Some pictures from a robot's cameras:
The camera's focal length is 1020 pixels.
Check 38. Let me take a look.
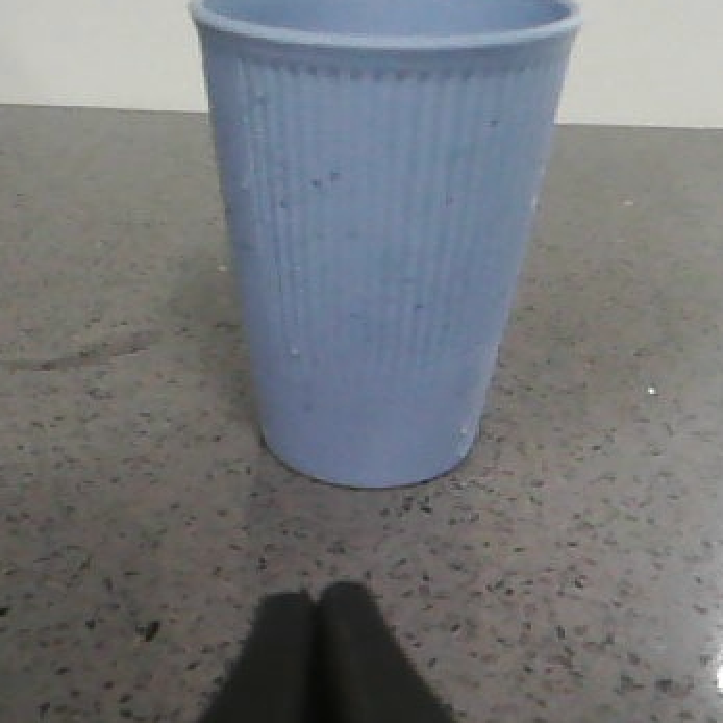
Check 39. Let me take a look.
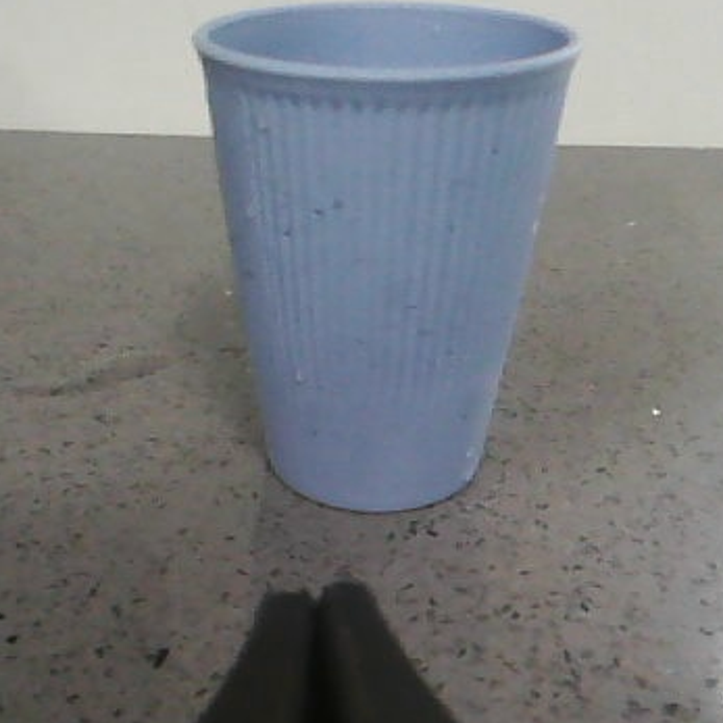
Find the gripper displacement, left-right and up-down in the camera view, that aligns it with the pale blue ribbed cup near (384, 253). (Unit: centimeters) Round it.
right 1 cm, up 2 cm

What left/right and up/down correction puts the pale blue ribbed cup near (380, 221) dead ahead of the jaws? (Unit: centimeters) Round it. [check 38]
right 1 cm, up 3 cm

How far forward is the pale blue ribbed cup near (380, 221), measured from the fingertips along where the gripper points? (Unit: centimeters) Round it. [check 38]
10 cm

